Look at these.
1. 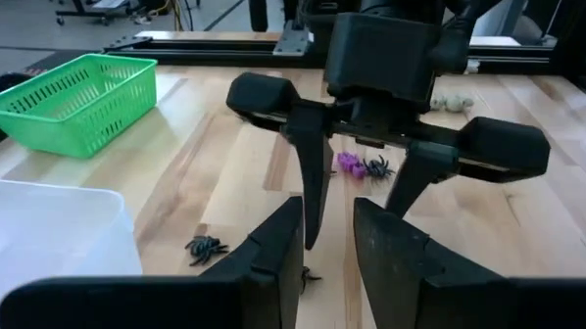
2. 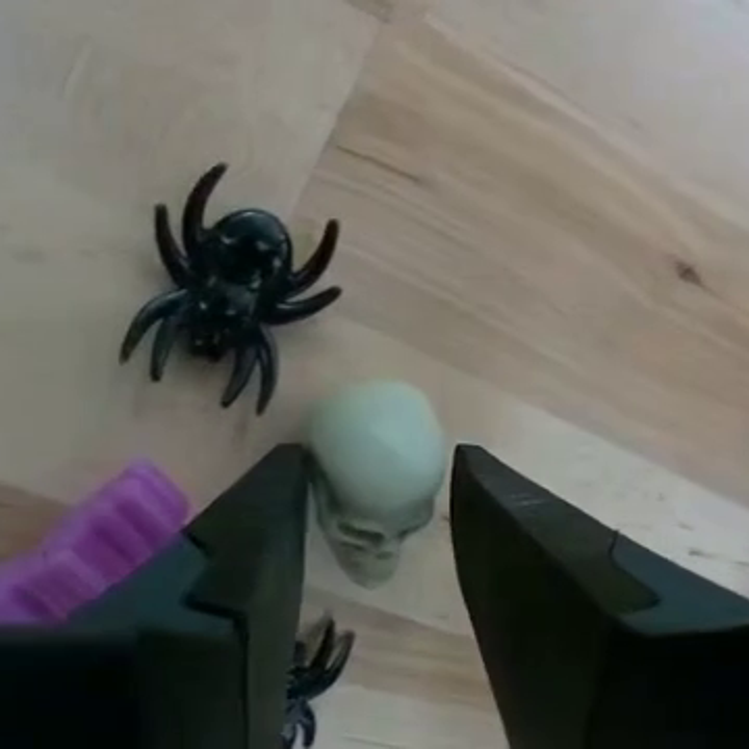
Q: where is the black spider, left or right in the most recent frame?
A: left
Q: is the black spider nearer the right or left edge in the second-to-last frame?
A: left
